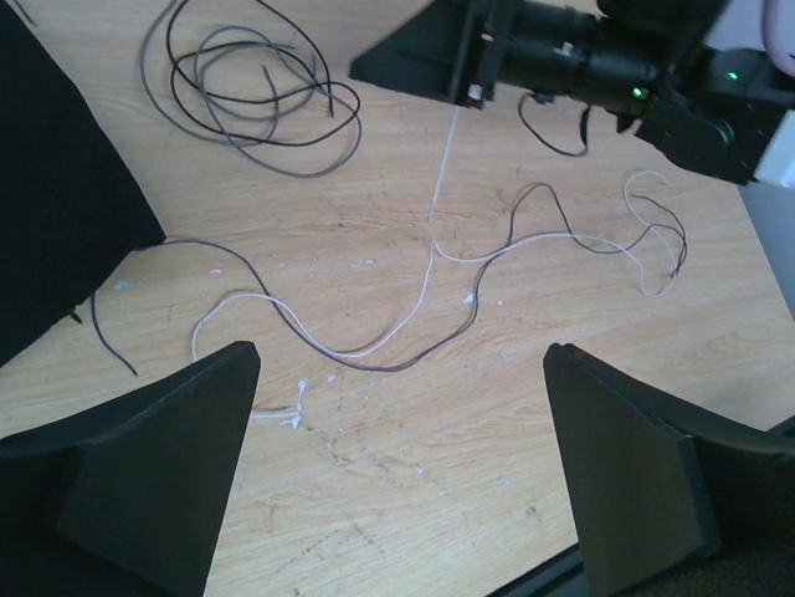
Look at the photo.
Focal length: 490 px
Q1. Under 14 cm from my fingertips to the black cloth at [76, 212]? Yes or no?
A1. No.

